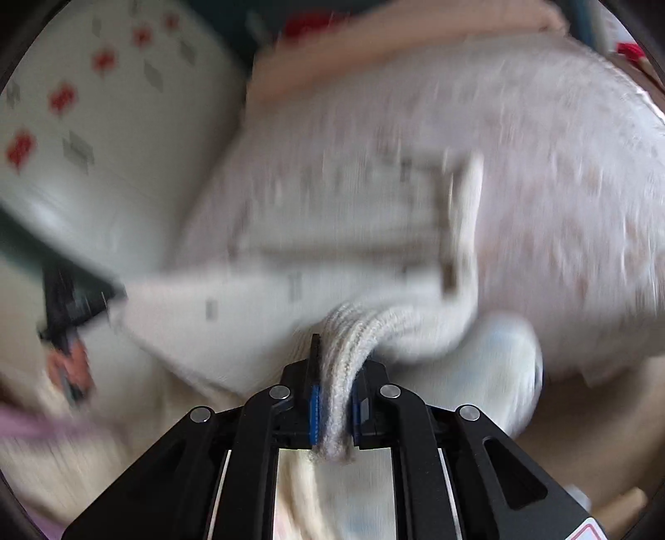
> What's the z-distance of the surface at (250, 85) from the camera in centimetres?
~103.3 cm.
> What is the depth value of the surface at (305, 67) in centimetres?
~85.0 cm.
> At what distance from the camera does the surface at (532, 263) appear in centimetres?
~25.8 cm.
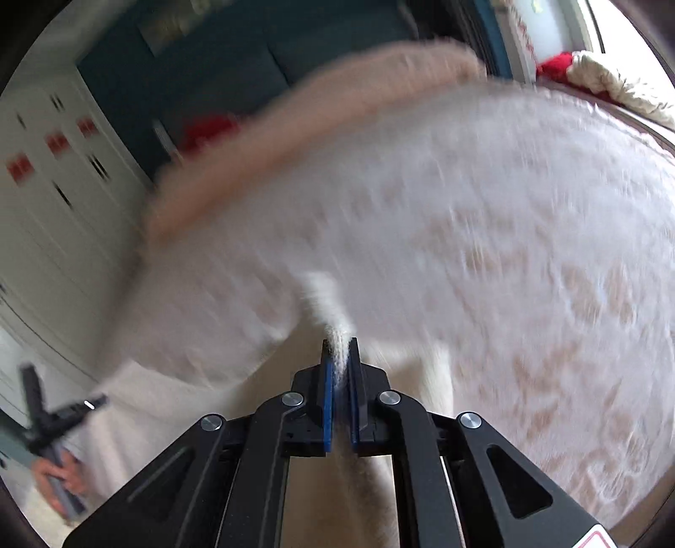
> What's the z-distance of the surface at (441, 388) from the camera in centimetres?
~18.7 cm.
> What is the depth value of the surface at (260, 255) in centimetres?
~46.9 cm.
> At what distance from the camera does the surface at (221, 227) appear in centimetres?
~67.3 cm.
